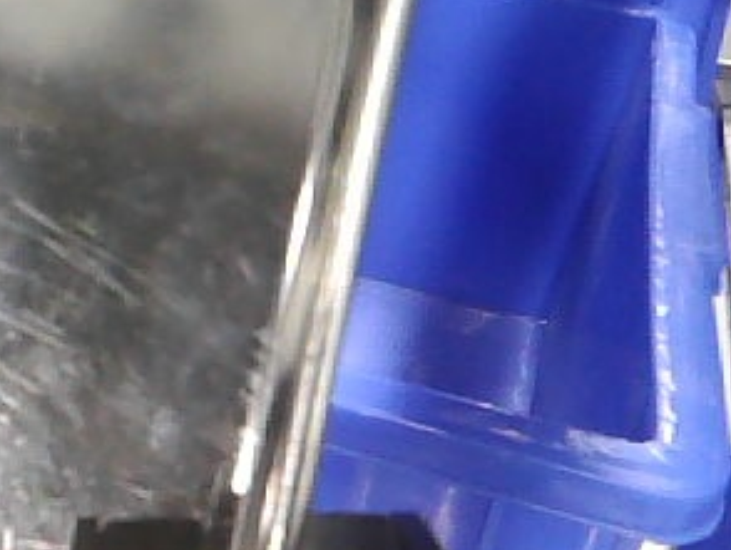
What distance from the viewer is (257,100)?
171mm

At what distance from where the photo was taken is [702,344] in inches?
14.09

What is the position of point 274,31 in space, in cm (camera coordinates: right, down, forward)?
(-1.3, -3.4, 17.0)

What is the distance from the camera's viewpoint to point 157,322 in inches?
6.67

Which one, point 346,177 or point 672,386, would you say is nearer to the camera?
point 346,177

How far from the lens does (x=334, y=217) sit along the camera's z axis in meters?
0.139

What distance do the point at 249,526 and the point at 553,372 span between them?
518mm

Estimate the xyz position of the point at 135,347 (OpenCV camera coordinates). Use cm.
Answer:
(-3.2, 1.0, 16.9)

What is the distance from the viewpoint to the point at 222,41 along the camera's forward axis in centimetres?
17.2

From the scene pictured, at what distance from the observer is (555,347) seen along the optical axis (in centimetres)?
64.1

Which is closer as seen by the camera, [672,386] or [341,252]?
[341,252]

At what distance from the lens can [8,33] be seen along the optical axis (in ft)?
0.590

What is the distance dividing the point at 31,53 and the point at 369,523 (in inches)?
3.92

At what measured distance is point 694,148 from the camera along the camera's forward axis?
18.90 inches

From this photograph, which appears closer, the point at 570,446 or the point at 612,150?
the point at 570,446

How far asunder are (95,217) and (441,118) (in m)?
0.503

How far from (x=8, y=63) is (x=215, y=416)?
64mm

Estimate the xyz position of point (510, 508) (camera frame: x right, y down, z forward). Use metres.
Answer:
(0.038, 0.062, 0.336)

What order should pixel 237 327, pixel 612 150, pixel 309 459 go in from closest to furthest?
pixel 309 459 → pixel 237 327 → pixel 612 150

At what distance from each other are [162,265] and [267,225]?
0.016m

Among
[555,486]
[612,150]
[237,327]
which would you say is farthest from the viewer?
[612,150]

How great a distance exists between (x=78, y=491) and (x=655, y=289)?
0.845 feet

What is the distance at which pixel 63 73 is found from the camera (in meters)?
0.179
